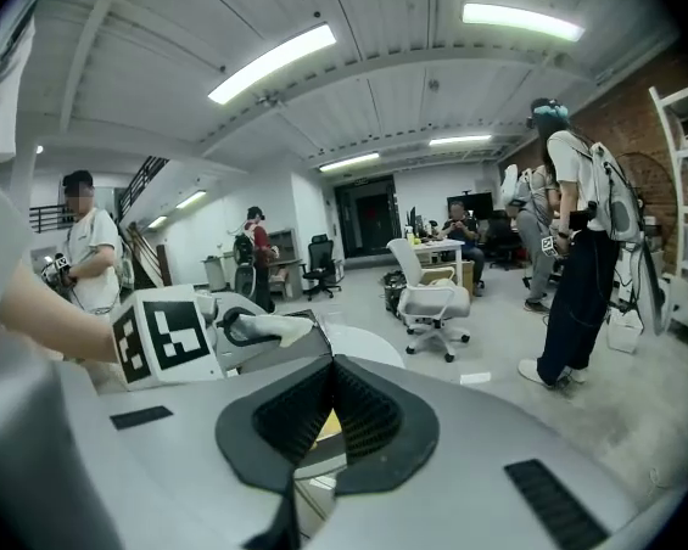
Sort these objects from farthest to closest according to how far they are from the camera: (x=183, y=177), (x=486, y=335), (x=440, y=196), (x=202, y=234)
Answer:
(x=440, y=196) → (x=202, y=234) → (x=183, y=177) → (x=486, y=335)

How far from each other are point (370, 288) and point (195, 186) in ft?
14.822

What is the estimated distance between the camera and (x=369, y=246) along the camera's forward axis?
491.9cm

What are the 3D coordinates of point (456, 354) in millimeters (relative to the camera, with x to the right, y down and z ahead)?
(841, 605, 1224)

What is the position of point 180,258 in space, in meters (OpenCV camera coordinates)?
(-4.569, -0.407, 4.102)

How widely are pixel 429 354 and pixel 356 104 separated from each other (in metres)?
3.102

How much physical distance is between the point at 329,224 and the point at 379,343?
420.8 cm

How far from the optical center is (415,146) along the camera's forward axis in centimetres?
347.0

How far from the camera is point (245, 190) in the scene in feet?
10.621

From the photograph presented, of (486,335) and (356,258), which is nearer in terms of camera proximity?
(486,335)

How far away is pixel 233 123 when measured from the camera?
68.15 inches

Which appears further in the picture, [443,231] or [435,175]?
[435,175]

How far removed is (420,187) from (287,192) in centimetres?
331.6

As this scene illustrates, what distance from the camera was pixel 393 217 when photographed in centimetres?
459.3

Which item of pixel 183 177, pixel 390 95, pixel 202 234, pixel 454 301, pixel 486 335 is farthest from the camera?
pixel 202 234

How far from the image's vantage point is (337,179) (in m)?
4.370

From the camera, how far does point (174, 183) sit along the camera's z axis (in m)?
2.820

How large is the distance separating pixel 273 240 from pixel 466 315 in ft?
10.504

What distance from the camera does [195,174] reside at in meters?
2.807

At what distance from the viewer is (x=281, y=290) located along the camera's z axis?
10.742 ft

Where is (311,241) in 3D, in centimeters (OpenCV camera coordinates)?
(-65.4, -66.6, 358.8)

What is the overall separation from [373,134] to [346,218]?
2.240 meters

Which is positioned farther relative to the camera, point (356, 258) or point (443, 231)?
point (356, 258)
